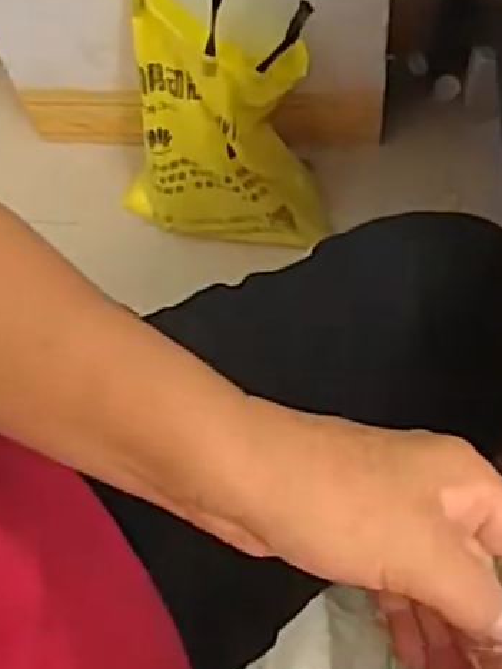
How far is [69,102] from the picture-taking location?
3.680 feet

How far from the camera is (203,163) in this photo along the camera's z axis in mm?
1036

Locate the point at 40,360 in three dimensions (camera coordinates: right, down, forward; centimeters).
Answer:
(-7.1, 0.8, 30.8)

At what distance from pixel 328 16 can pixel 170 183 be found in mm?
284

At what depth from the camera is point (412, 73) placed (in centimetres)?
116.2

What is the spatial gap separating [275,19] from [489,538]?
0.72 metres

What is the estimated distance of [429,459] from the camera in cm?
28.8

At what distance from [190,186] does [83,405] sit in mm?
793

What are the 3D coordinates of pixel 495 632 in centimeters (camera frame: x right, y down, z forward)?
(8.2, 9.9, 29.5)

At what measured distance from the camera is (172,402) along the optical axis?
0.29m

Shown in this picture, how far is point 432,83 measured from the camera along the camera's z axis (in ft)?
3.81

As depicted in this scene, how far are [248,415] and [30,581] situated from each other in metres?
0.10

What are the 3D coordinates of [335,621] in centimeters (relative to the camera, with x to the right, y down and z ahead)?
(5.2, 17.0, 53.6)

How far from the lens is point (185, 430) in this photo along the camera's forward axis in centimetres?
28.6

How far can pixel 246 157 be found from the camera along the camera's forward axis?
102.8 centimetres

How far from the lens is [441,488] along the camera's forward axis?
28.5cm
